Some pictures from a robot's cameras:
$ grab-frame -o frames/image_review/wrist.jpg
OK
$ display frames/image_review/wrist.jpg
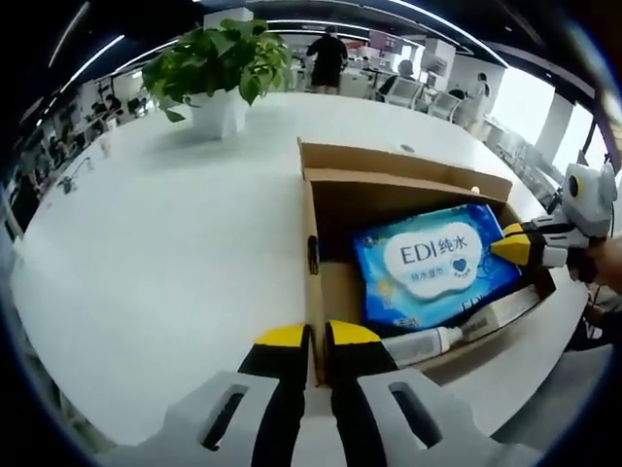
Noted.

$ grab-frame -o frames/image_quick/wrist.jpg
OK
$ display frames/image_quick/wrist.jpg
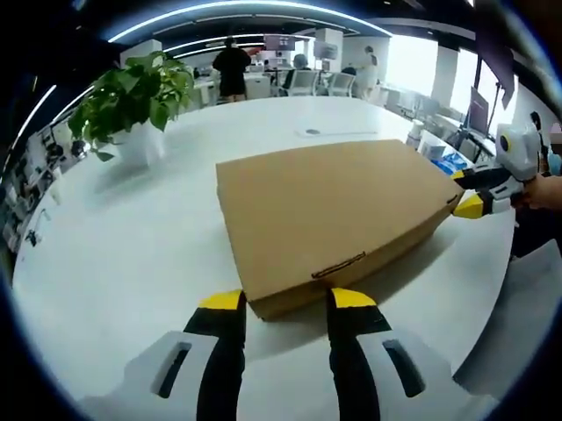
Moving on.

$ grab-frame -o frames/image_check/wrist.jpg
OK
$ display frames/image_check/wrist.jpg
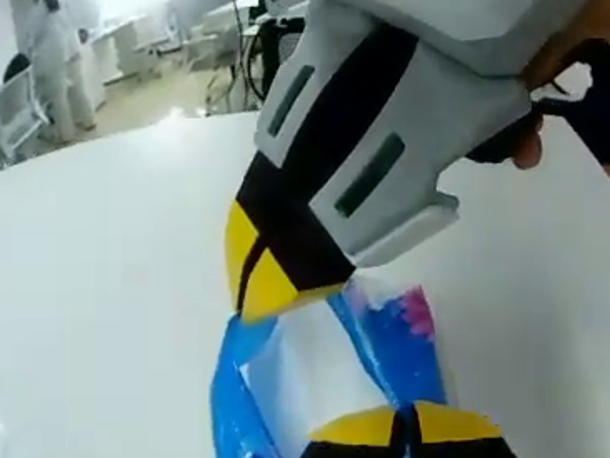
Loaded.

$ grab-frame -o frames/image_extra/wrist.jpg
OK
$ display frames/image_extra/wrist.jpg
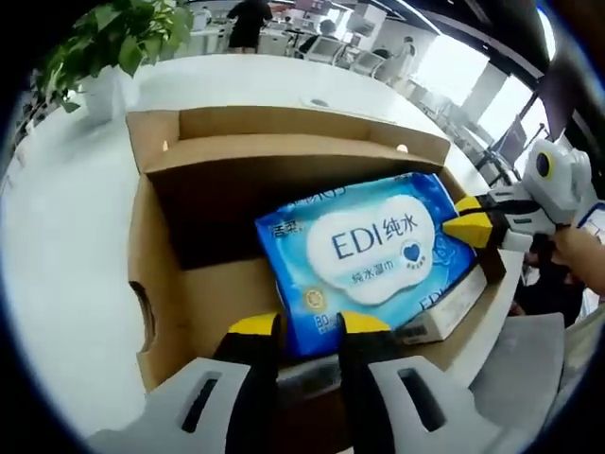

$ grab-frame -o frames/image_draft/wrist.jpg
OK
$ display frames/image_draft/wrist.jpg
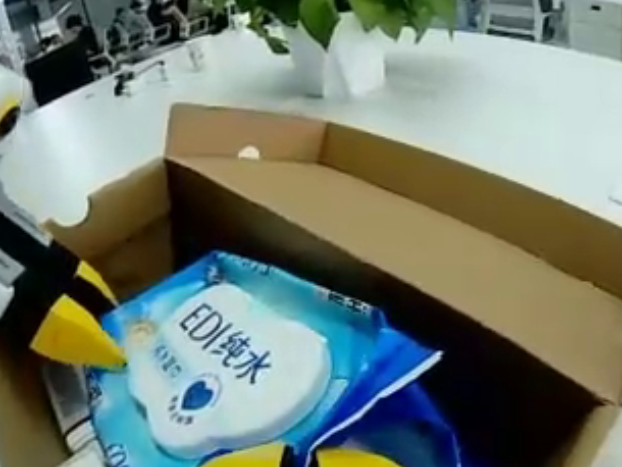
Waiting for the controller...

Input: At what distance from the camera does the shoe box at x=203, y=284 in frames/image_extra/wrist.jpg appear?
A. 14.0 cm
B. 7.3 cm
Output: A.
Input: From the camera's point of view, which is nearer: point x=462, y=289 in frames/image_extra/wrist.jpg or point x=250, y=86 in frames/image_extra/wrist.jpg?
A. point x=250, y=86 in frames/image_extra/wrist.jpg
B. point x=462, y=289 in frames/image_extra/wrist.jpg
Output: B.
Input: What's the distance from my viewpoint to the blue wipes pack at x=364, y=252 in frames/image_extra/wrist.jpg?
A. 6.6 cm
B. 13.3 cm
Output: B.
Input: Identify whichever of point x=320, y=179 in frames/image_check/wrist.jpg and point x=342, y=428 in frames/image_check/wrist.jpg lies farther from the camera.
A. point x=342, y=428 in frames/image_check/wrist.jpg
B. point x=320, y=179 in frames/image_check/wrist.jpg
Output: B.
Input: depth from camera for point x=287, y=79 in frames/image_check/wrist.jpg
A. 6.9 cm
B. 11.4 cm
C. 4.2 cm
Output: B.
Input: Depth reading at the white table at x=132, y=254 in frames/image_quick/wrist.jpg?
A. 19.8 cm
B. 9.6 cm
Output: A.
